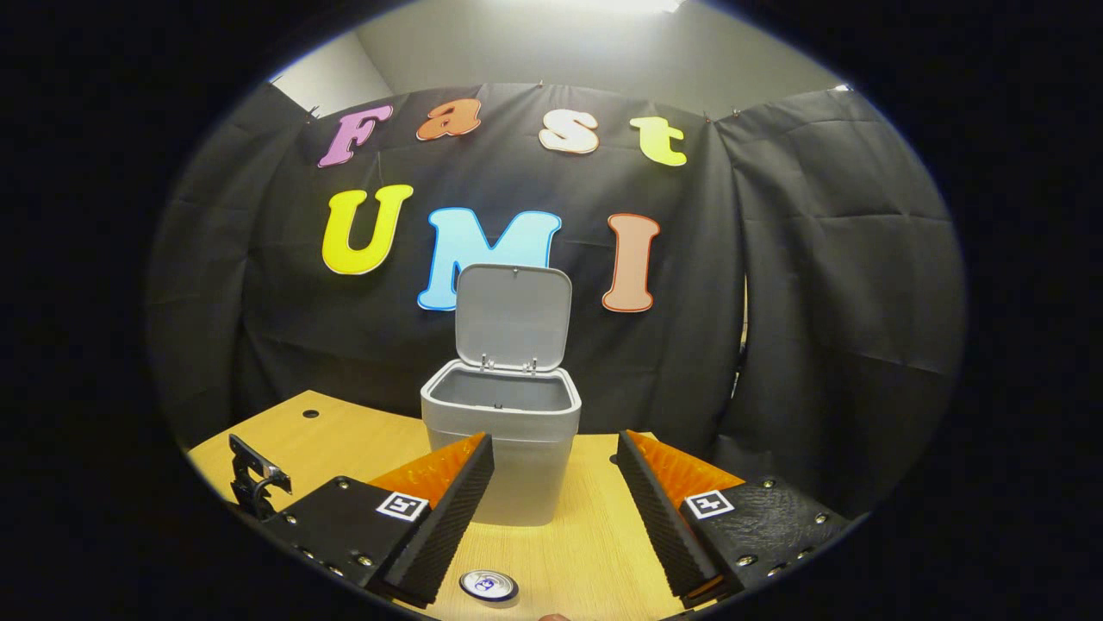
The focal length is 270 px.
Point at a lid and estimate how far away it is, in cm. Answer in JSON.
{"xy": [511, 296], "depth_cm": 44.0}
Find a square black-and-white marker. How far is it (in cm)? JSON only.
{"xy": [710, 503], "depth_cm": 6.0}
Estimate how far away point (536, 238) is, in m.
0.656
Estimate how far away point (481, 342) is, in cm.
45.5
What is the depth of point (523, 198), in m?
0.657
